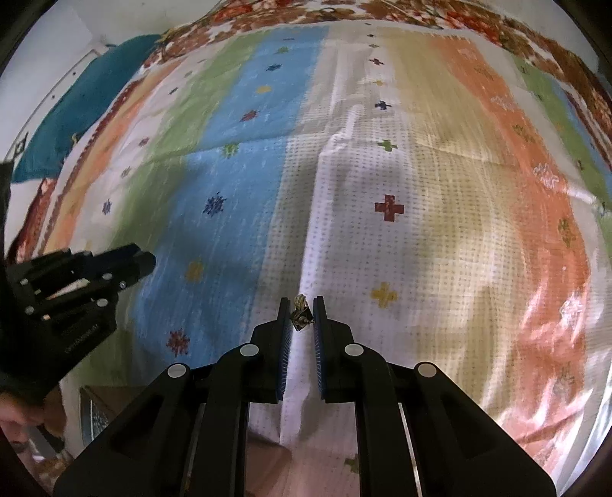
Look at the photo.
Query: How far does the camera sit from the colourful striped cloth at column 439, row 237? Answer in cm. Round it. Don't use digits.
Result: Fourteen centimetres
Query: Could you check which is nearer to the camera, the spot at column 289, row 108 or the small gold earring at column 300, row 314?
Result: The small gold earring at column 300, row 314
Query: Distance of the spot at column 175, row 230 from the lens? Answer in cm. Round it. Don't use digits.
Result: Nineteen centimetres
